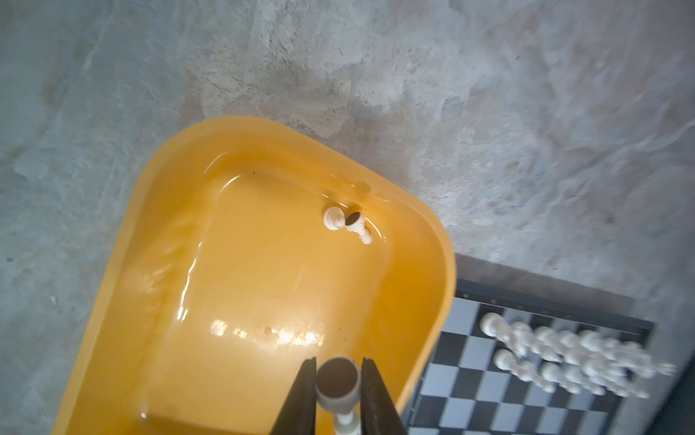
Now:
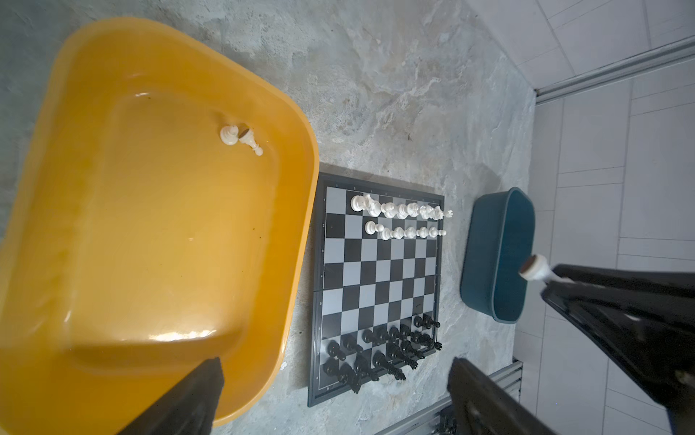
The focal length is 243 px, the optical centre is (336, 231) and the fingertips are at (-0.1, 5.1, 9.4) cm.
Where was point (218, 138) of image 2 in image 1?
[321, 222]
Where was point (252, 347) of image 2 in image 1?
out of view
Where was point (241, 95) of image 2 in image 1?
[355, 177]
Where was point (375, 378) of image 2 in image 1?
out of view
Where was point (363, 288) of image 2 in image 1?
[468, 433]
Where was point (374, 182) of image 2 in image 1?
[527, 293]
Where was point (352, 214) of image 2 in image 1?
[479, 336]
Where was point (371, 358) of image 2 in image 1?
out of view
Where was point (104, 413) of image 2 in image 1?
out of view
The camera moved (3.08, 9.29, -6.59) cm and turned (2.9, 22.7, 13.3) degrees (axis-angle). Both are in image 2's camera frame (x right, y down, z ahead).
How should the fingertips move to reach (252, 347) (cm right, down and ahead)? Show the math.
Same point in image 1: out of view, so can't triangulate
Estimated depth ≈ 23.2 cm
Right of the camera ≈ -7.9 cm
Down from the camera ≈ 10.3 cm
From the fingertips = (right, down, depth) − fingertips = (-7.9, 10.3, 23.2) − (-0.1, 5.1, 9.4) = (-7.8, 5.2, 13.8) cm
Between the fingers? no
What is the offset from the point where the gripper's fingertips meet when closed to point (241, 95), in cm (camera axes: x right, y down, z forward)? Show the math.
Same point in image 1: (355, 177)
Lens distortion: small
Without the rotation = (355, 177) rotated by (-2.9, -22.7, -13.3) degrees = (245, 196)
Shift in y = 196 − 95 = 101 px
Pixels from centre = 196 − 231 = -35 px
Depth = (focal length × move down − pixels from centre × move ahead) / shift = (243 × 9.29 − (-35) × (-6.59)) / 101 = (2257.47 − 230.65) / 101 = 2026.82 / 101 = 20.1 cm
Right of the camera ≈ -7.8 cm
Down from the camera ≈ -10.5 cm
From the fingertips = (right, down, depth) − fingertips = (-7.8, -10.5, 20.1) − (-0.1, 5.1, 9.4) = (-7.7, -15.6, 10.7) cm
Between the fingers? no
